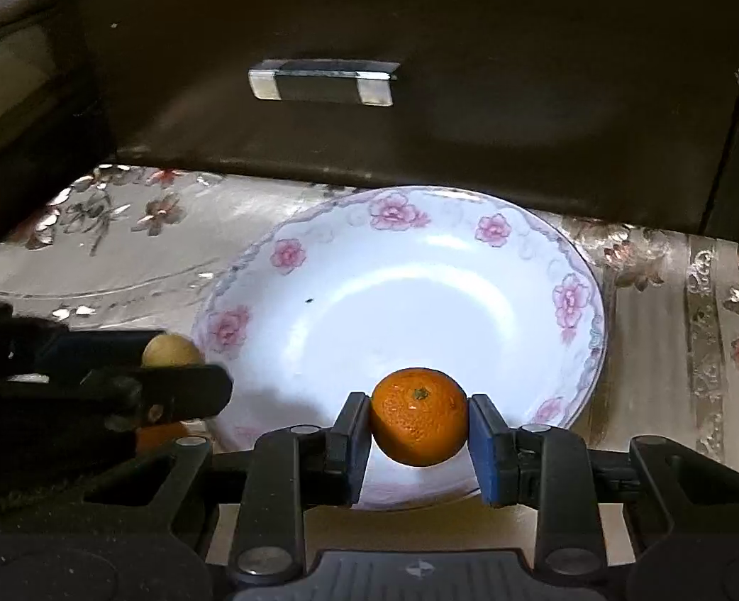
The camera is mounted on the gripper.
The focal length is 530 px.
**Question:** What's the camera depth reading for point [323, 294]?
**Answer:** 27.5 centimetres.

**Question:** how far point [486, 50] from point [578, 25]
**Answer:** 5.0 centimetres.

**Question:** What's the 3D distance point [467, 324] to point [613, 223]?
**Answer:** 11.1 centimetres.

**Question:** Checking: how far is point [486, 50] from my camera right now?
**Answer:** 24.3 centimetres.

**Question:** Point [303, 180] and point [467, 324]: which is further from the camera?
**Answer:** Point [303, 180].

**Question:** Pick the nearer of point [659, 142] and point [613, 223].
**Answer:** Point [659, 142].

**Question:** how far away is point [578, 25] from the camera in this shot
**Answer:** 21.3 centimetres.

